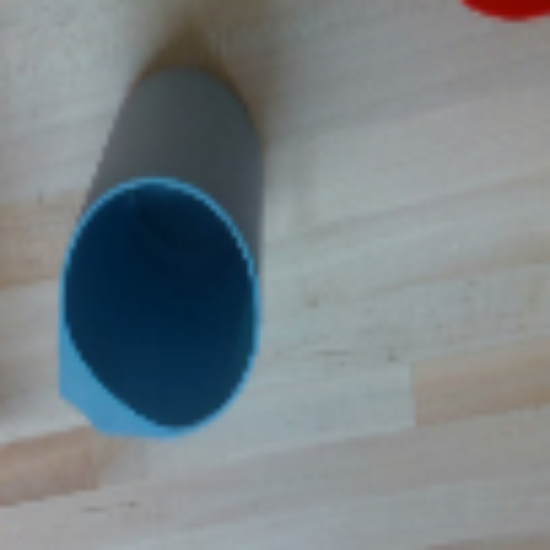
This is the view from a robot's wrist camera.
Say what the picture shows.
A blue cup-like container with a greyish outside stands on a light wooden surface, with part of a red object at the top right edge.
What's the camera depth reading for the blue cup at <164, 283>, in cm?
32.9 centimeters
What's the distance to the spot at pixel <266, 45> from the camera position, in cm?
31.6 centimeters
How far is the spot at pixel <444, 126> from where the picture was taken, in cm?
33.0 centimeters
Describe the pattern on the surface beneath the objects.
The surface has pale wood grain with strips in slightly different shades.
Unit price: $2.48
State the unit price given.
$2.48
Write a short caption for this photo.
Blue cup on a wooden surface
